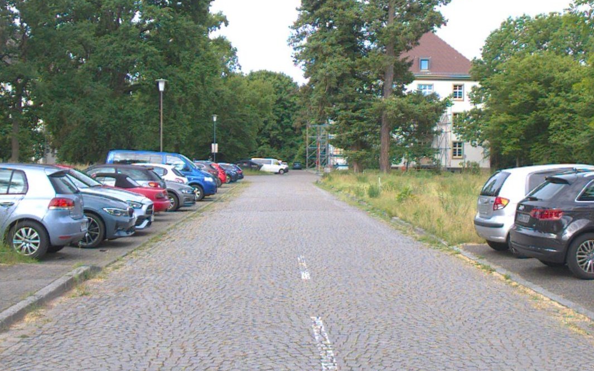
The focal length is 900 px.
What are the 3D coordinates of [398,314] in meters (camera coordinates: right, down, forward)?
(1.05, 1.27, 9.36)

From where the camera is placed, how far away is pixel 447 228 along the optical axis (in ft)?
65.6

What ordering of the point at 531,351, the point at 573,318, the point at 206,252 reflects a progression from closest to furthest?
the point at 531,351 → the point at 573,318 → the point at 206,252

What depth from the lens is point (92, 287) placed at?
1175 cm

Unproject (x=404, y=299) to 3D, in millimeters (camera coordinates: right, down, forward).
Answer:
(1245, 1264, 10499)

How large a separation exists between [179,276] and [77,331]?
4.02 m

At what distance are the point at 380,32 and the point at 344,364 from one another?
68.9 m

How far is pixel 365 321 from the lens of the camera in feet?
29.8

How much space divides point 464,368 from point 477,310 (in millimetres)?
2838

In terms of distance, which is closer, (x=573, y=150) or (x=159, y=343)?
(x=159, y=343)

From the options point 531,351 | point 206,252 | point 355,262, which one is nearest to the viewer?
point 531,351

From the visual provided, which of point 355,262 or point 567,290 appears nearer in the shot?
point 567,290

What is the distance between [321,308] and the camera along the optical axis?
9.72 m

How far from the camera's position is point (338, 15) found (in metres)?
75.3

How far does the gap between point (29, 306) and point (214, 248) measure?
7087mm

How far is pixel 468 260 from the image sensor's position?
15594mm

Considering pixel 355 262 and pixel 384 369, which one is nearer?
pixel 384 369

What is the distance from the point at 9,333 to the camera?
28.1 ft

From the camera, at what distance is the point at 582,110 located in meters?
72.3

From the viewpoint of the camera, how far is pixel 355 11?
7647 cm

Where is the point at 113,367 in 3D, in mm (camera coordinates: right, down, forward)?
(-1425, 1352, 7030)

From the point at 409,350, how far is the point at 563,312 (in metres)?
3.45

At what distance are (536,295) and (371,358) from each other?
4.87m
